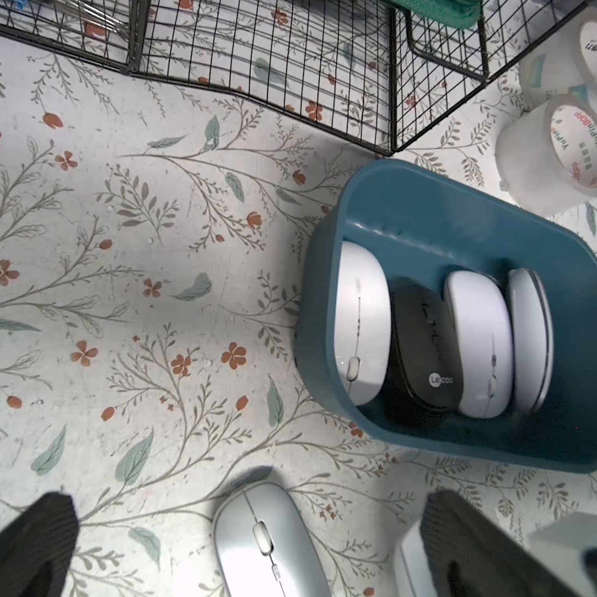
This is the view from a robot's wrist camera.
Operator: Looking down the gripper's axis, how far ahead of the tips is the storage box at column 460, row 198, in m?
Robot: About 0.196 meters
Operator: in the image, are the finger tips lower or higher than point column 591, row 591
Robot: Higher
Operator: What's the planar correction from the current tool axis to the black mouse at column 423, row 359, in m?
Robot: 0.125 meters right / 0.063 meters down
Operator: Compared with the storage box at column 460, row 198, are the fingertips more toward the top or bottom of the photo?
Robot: Bottom
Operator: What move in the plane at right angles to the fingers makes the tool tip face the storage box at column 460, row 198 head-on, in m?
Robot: 0.150 meters right / 0.031 meters up
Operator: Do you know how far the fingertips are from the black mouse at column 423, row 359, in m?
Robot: About 0.206 meters
